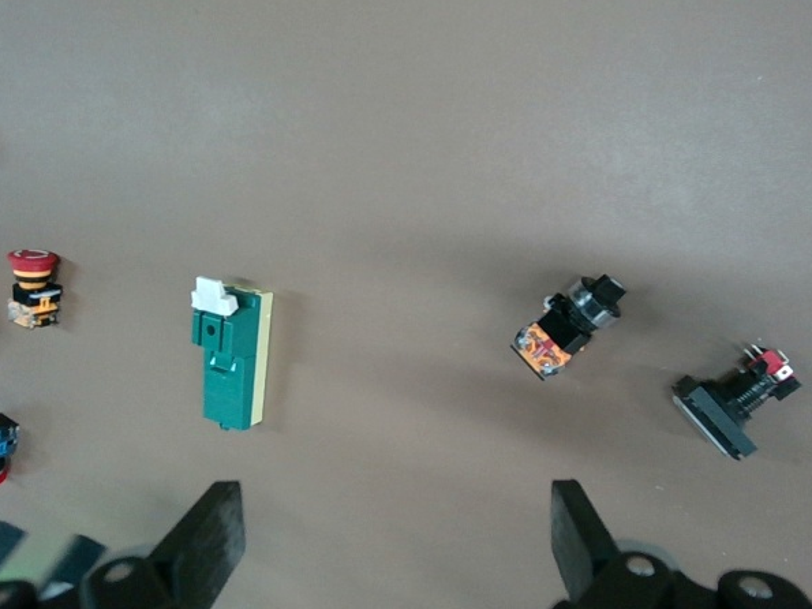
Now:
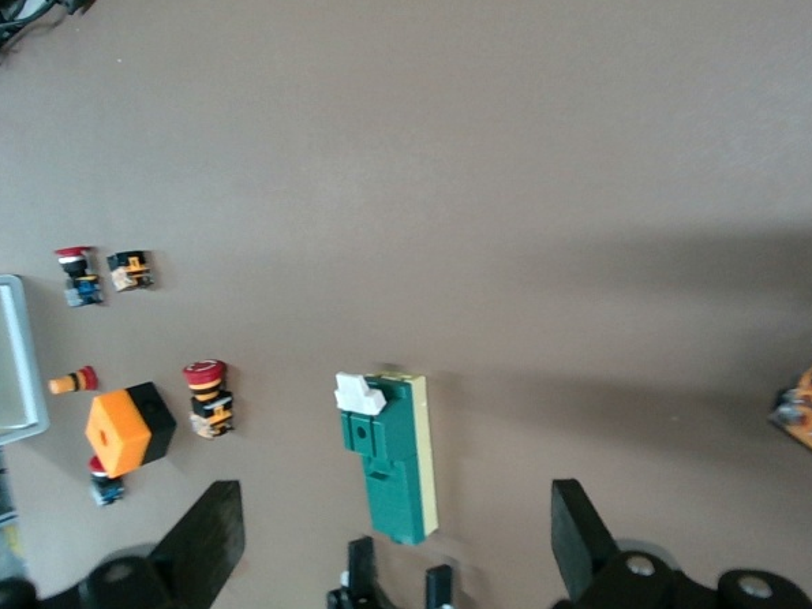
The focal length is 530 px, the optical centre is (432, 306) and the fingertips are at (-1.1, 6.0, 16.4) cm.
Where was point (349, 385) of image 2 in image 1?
[207, 288]
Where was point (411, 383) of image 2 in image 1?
[261, 296]
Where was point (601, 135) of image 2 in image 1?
[444, 133]
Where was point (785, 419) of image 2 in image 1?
[519, 346]
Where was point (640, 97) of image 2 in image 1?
[475, 114]
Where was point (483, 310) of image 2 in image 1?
[332, 247]
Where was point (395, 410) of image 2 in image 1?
[244, 315]
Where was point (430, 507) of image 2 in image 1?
[259, 401]
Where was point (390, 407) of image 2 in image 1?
[241, 312]
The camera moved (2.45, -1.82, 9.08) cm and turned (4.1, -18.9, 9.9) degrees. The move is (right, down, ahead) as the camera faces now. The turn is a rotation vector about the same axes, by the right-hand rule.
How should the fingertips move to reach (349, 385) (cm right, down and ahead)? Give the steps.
In image 1: (207, 288)
Lens distortion: small
With the camera's turn undone = (207, 288) rotated by (-4.1, 18.9, -9.9) degrees = (396, 348)
Parallax in x = 396 − 349 = 47 px
Pixels from centre = 396 − 432 = -36 px
Depth = (focal length × move right − pixels from centre × move ahead) ÷ parallax = (530 × 2.45 − (-36) × 9.08) ÷ 47 = (1298.5 − (-326.88)) ÷ 47 = 1625.38 ÷ 47 = 34.6 cm
Right of the camera = (x − centre x) × depth ÷ focal length = (349 − 432) × 34.6 ÷ 530 = -5.4 cm
Down from the camera = (y − centre y) × depth ÷ focal length = (385 − 306) × 34.6 ÷ 530 = 5.2 cm
From the fingertips = (right, down, depth) − fingertips = (-5.4, 5.2, 34.6) − (-1.1, 6.0, 16.4) = (-4.3, -0.8, 18.2) cm
Between the fingers? no
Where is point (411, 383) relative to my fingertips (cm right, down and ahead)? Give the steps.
In image 1: (261, 296)
Lens distortion: small
With the camera's turn undone = (261, 296) rotated by (-4.1, 18.9, -9.9) degrees = (444, 347)
Parallax in y = 347 − 383 = -36 px
Pixels from centre = 347 − 306 = 41 px
Depth = (focal length × move down − pixels from centre × move ahead) ÷ parallax = (530 × (-1.82) − 41 × 9.08) ÷ (-36) = (-964.6 − 372.28) ÷ (-36) = -1336.88 ÷ (-36) = 37.1 cm
Right of the camera = (x − centre x) × depth ÷ focal length = (411 − 432) × 37.1 ÷ 530 = -1.5 cm
Down from the camera = (y − centre y) × depth ÷ focal length = (383 − 306) × 37.1 ÷ 530 = 5.4 cm
From the fingertips = (right, down, depth) − fingertips = (-1.5, 5.4, 37.1) − (-1.1, 6.0, 16.4) = (-0.4, -0.6, 20.7) cm
Between the fingers? no
